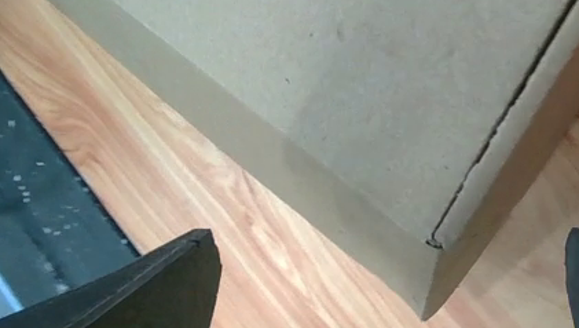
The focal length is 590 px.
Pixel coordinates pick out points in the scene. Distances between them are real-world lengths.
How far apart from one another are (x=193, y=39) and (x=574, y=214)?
0.126 metres

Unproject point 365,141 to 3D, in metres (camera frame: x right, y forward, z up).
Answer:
(0.019, 0.142, 0.005)

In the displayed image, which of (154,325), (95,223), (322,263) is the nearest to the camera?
(154,325)

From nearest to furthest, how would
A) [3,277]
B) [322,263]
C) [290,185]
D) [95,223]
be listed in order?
[290,185] → [322,263] → [95,223] → [3,277]

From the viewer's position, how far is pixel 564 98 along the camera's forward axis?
0.130m

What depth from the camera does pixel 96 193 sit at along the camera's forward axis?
1.105ft

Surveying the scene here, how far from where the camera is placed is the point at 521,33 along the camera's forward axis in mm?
109

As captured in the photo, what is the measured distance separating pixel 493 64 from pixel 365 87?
0.033 metres

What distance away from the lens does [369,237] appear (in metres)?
0.161

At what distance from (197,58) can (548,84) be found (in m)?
0.102

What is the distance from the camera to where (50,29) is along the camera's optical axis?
1.098 feet

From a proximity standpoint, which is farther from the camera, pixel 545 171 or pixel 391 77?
pixel 545 171

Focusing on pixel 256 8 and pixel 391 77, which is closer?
pixel 391 77

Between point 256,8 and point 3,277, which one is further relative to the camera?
point 3,277

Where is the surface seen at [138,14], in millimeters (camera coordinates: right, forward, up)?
(-44, 189, 45)

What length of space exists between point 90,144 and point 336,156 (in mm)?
217

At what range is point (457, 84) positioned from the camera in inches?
4.78

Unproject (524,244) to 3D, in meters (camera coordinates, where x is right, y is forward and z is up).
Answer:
(0.078, 0.185, -0.027)

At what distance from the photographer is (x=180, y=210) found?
29.5 cm

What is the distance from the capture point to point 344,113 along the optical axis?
14.4 cm

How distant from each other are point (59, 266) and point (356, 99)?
284mm

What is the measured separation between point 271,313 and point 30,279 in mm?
194

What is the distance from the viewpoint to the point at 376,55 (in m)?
0.134
